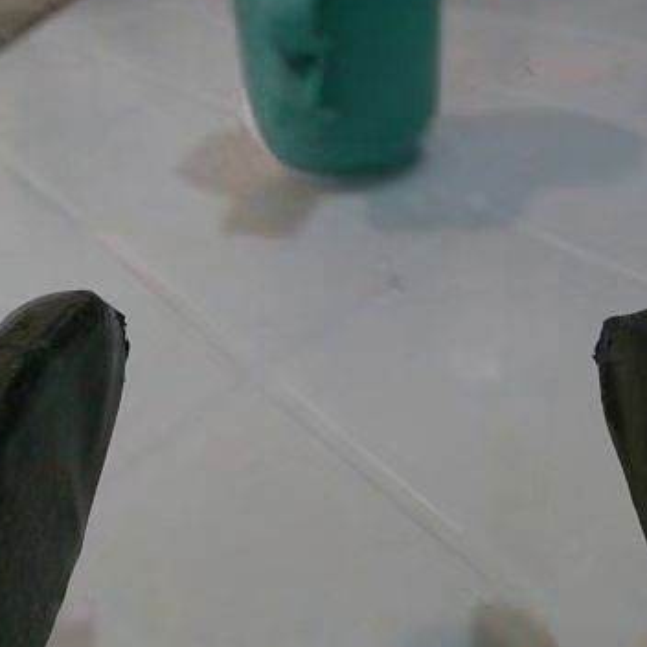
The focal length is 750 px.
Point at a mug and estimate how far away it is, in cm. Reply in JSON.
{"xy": [335, 30], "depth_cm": 24.1}
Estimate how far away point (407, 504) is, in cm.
16.0
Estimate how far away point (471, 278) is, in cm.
23.2
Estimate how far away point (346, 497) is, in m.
0.163
